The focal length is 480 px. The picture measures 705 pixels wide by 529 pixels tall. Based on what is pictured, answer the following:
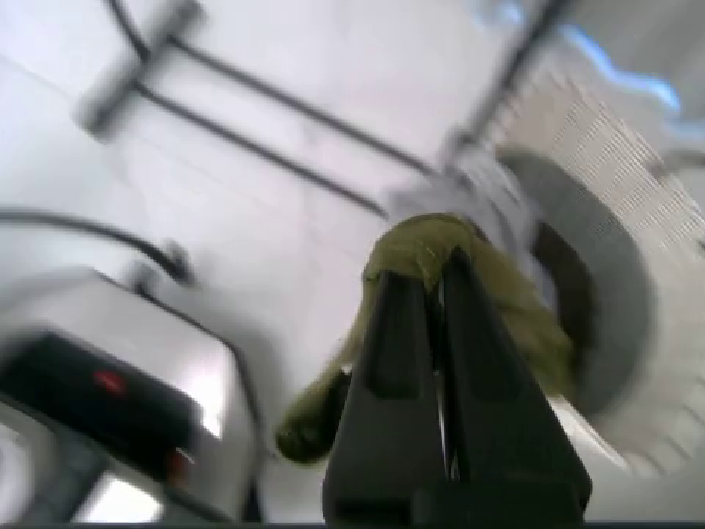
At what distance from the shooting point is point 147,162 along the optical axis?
105.6 centimetres

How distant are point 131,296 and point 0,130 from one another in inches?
24.27

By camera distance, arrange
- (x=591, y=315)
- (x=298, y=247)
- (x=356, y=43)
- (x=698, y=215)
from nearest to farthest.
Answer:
(x=698, y=215)
(x=591, y=315)
(x=298, y=247)
(x=356, y=43)

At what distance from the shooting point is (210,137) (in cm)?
108.4

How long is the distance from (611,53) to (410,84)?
0.540 m

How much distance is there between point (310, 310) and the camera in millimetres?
1000

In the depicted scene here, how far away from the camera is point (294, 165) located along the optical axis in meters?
1.082

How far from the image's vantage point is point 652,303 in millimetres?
717

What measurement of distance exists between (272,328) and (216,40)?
705 millimetres

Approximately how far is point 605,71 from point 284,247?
0.967 metres

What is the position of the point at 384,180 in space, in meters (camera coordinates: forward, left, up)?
(1.090, -0.074, 0.193)

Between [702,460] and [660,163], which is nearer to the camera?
[660,163]

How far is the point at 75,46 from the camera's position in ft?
3.665

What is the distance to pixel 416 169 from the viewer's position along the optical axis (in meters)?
1.097

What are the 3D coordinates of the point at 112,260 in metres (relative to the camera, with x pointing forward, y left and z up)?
(0.985, 0.480, 0.007)

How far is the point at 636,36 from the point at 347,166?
30.56 inches

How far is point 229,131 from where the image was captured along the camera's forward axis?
1.091m

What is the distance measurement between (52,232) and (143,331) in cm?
43.5

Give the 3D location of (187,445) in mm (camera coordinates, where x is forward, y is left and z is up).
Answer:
(685, 232, -256)

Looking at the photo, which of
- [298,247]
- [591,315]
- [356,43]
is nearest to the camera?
[591,315]

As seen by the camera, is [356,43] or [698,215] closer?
[698,215]

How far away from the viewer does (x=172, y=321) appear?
2.374 ft

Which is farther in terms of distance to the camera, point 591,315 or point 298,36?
point 298,36
